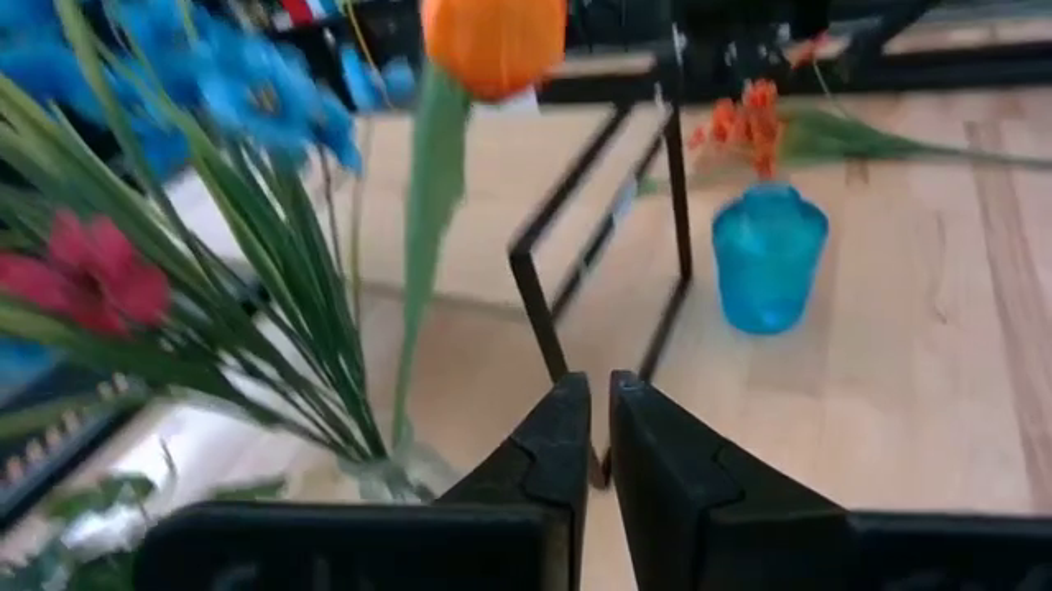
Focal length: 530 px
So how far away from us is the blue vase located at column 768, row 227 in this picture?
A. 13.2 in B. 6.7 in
A. 13.2 in
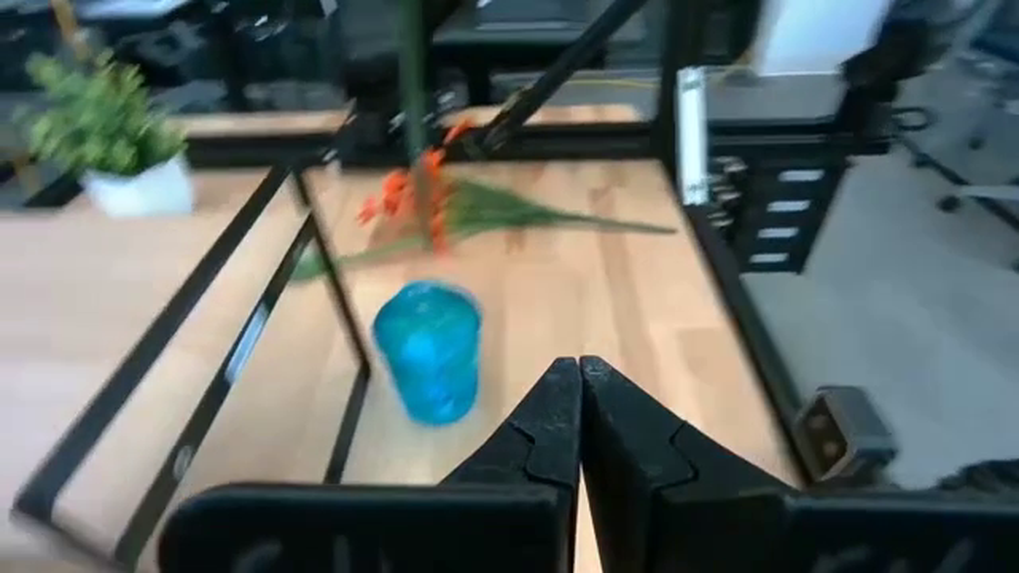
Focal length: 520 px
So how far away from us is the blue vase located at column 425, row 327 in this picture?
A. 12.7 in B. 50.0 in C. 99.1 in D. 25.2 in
A. 12.7 in
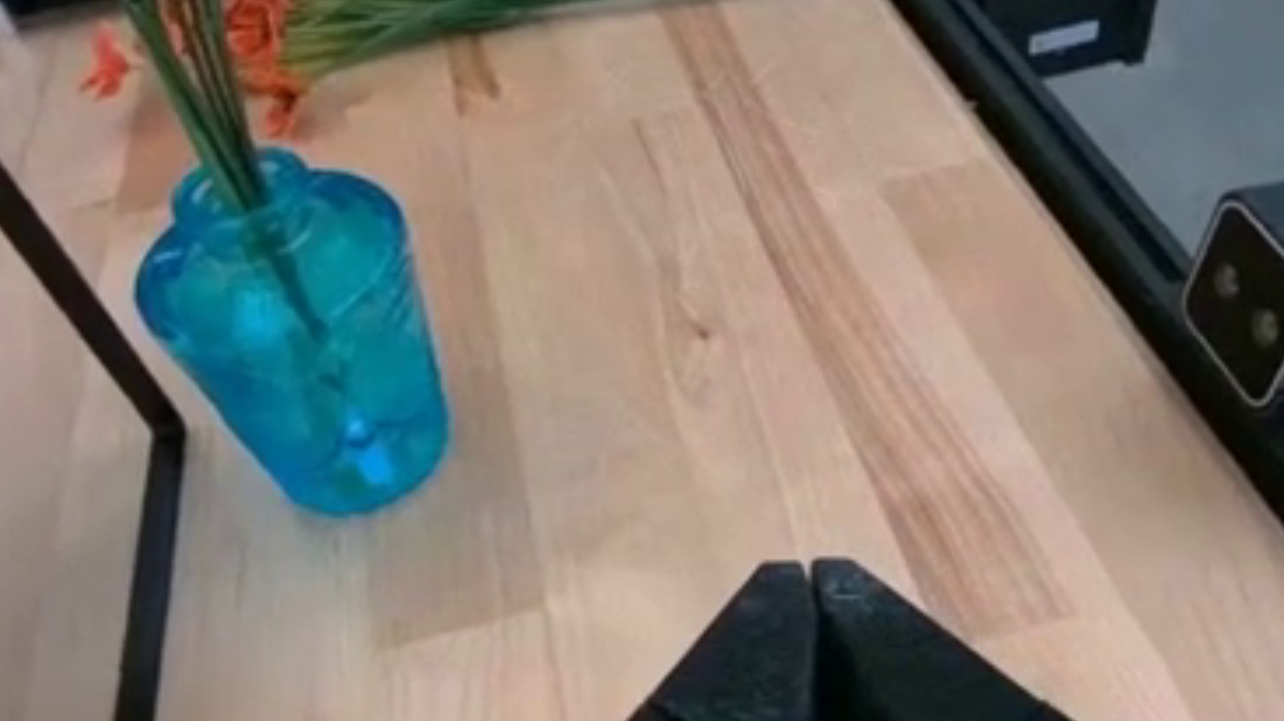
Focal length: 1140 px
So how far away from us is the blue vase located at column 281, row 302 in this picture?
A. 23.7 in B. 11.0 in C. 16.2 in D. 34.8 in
B. 11.0 in
